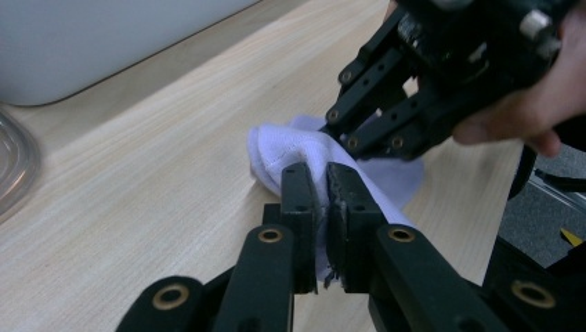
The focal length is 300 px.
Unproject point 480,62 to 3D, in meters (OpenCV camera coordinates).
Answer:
(0.077, -0.042, 0.122)

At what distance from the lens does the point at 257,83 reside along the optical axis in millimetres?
237

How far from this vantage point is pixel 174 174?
17.7cm

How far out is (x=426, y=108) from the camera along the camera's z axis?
0.13 metres

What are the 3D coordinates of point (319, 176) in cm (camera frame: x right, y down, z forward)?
(0.9, 0.3, 10.0)

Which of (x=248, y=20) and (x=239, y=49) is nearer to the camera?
(x=239, y=49)

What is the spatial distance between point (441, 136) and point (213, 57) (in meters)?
0.19

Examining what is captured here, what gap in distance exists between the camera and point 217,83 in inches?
8.95

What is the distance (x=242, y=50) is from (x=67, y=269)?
0.20 m

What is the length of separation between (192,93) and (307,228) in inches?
6.98

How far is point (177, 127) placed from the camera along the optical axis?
0.645 feet

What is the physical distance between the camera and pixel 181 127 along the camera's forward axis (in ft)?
0.65

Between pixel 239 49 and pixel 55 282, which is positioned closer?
pixel 55 282

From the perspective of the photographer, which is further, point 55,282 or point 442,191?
point 442,191

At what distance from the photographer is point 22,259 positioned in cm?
13.7

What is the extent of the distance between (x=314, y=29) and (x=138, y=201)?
0.765ft

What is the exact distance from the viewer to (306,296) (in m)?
0.15
